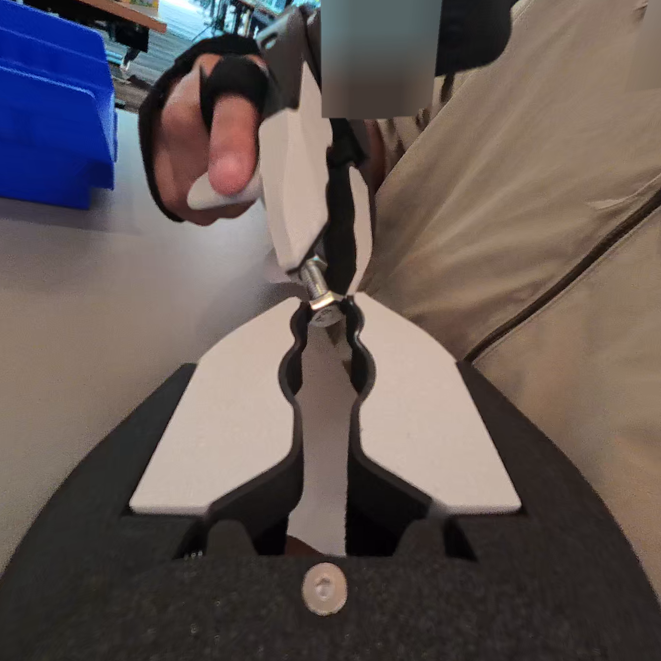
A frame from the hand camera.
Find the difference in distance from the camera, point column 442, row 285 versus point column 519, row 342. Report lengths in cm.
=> 4.7 cm
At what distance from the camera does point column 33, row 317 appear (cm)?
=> 23.6 cm
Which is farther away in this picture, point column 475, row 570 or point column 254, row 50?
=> point column 254, row 50
